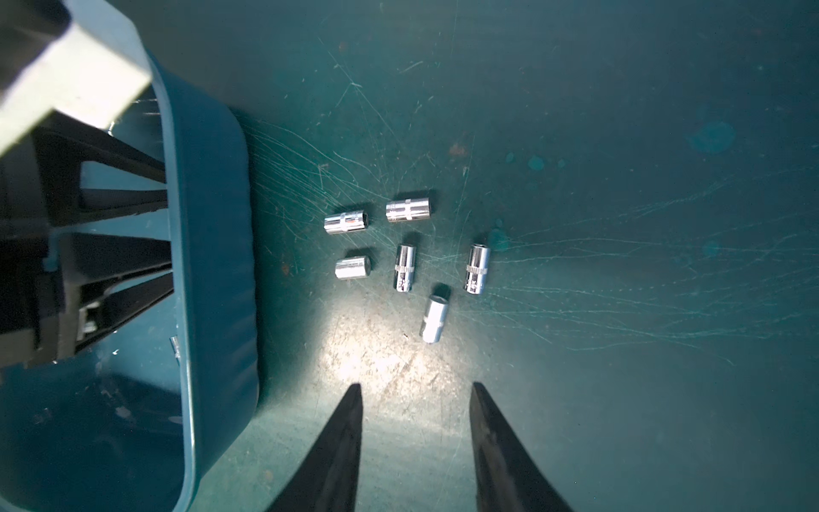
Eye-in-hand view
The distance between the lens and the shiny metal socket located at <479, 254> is 16.4 cm.
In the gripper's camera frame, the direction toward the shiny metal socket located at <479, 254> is up.
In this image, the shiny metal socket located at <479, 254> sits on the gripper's right.
